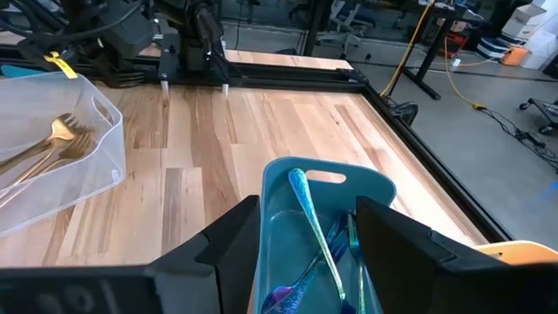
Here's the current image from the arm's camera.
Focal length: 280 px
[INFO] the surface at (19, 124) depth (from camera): 36.1 cm
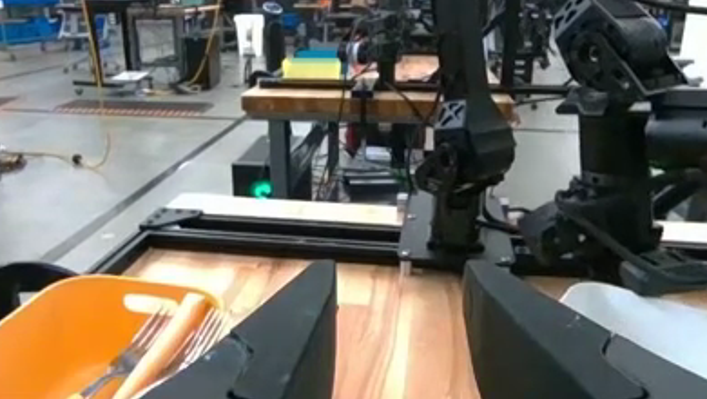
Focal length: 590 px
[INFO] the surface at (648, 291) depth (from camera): 44.9 cm
